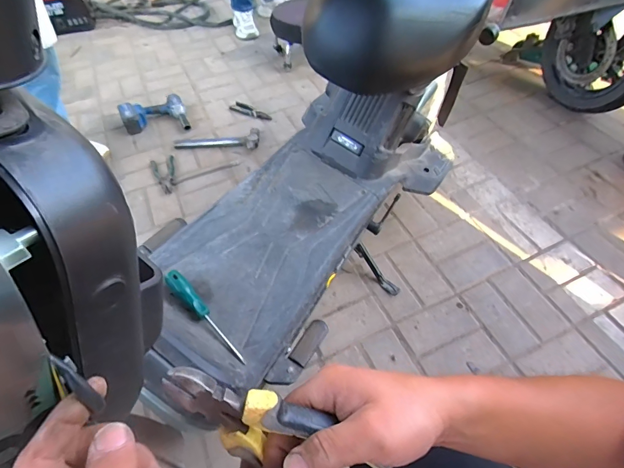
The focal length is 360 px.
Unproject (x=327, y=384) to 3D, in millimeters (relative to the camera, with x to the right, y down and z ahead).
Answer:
(10, 99, 237)

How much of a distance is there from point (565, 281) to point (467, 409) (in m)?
0.882

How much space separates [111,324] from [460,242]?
994 mm

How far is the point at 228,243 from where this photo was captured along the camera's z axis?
66.0 centimetres

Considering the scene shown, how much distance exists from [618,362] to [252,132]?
125.0cm

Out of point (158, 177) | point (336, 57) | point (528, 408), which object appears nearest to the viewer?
point (528, 408)

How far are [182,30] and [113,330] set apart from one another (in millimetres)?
2027

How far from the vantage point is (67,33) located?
1.898 metres

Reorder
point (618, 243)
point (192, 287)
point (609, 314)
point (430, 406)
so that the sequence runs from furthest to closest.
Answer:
point (618, 243)
point (609, 314)
point (192, 287)
point (430, 406)

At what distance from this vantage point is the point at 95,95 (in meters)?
1.578

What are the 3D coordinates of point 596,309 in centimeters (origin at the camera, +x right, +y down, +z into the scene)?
(71.1, 18.7, 89.1)

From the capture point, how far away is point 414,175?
0.914m

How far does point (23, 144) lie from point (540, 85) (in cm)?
169.9

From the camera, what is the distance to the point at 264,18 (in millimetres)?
1871

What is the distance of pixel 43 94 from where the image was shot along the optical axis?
106.9 centimetres

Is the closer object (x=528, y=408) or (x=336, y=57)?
(x=528, y=408)

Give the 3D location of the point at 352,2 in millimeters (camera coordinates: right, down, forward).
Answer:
(52, -300, 463)

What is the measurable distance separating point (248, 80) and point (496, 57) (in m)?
1.072

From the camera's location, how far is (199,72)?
5.342 feet

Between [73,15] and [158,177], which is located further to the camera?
[73,15]

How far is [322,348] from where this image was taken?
87.3 cm

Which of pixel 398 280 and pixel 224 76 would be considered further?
pixel 224 76

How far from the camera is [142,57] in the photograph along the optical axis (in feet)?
5.434
